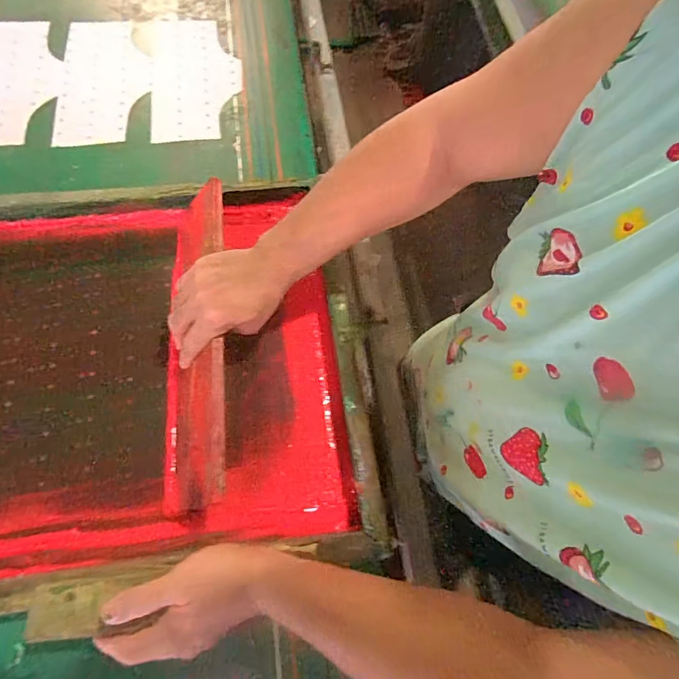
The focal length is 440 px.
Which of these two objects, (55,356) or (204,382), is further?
(55,356)

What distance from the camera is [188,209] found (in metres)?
0.62

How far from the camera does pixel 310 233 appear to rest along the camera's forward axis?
459 mm

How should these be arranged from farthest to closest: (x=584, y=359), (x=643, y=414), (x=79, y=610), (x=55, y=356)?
(x=55, y=356)
(x=79, y=610)
(x=584, y=359)
(x=643, y=414)

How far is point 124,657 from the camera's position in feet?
1.28

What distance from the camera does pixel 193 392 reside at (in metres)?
0.49

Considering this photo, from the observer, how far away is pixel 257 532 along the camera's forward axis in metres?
0.49

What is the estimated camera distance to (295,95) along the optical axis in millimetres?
773

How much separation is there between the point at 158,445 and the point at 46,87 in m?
0.68

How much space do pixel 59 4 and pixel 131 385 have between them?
0.82 meters

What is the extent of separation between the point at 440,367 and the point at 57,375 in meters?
0.48

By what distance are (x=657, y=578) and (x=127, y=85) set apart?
958 millimetres

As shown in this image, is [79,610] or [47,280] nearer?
[79,610]

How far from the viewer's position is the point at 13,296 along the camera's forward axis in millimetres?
596

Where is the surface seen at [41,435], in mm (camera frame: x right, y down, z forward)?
(-360, 115, 532)

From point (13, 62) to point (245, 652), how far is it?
1.00 metres

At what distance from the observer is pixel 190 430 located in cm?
48.6

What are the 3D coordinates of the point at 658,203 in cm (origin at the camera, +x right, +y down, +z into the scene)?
(16.1, -6.9, 21.8)

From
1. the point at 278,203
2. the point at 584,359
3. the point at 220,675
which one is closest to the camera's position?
the point at 584,359

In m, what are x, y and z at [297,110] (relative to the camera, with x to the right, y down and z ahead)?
(-0.074, -0.407, 0.762)

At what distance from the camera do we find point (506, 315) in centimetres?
34.7

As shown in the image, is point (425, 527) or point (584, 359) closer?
point (584, 359)

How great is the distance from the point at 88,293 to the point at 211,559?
41.1 cm
